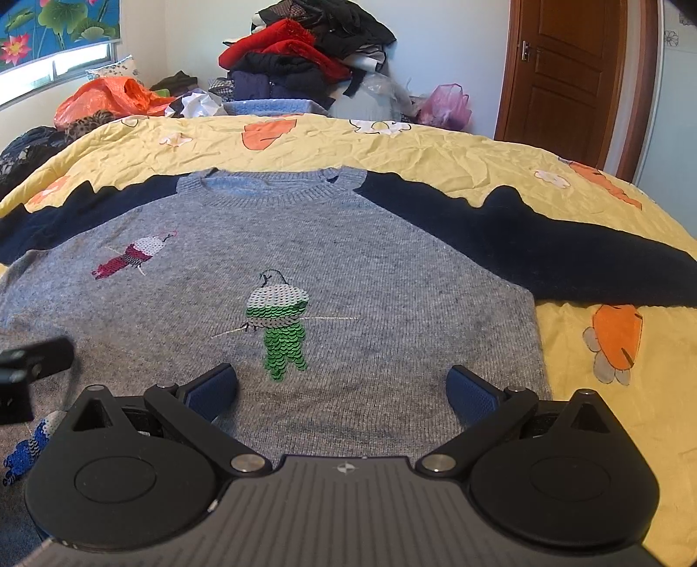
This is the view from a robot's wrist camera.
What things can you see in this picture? There is a grey sweater with dark sleeves and sequined figures on a yellow bedspread, with piled clothes, an orange bag, a pink bag, a window, a brown door and a black gripper.
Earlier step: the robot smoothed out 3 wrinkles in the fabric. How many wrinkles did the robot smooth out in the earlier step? The robot smoothed out 3 wrinkles.
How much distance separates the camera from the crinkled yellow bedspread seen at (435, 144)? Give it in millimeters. About 434 millimeters.
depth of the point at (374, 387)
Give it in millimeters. That's 140 millimeters.
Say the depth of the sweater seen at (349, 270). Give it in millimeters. The sweater seen at (349, 270) sits about 204 millimeters away.
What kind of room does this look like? A bedroom
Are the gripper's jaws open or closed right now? Open
